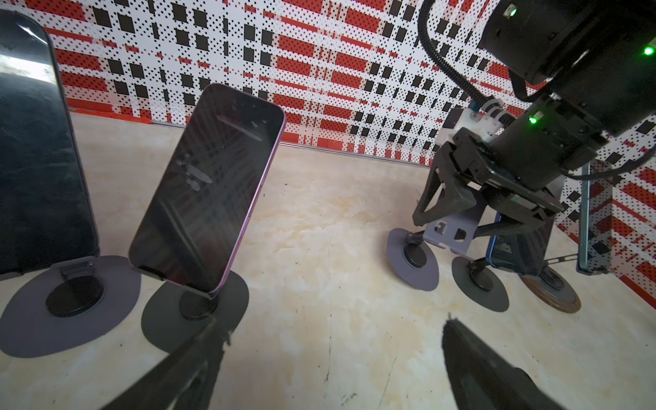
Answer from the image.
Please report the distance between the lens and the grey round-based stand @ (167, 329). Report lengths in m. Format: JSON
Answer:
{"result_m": 0.198}
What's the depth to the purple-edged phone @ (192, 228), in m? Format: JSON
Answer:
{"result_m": 0.172}
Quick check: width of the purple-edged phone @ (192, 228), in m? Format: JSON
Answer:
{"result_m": 0.072}
